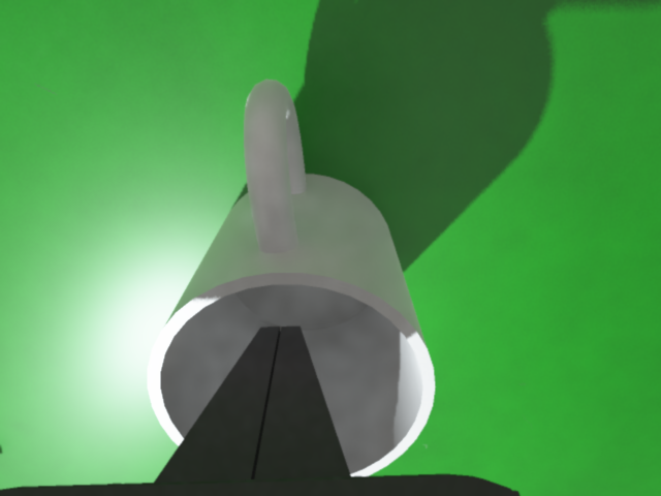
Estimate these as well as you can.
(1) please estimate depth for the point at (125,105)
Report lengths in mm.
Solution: 153 mm
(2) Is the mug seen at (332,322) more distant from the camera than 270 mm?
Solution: no
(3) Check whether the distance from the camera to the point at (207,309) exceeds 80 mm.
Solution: yes
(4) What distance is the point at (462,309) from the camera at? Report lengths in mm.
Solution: 190 mm
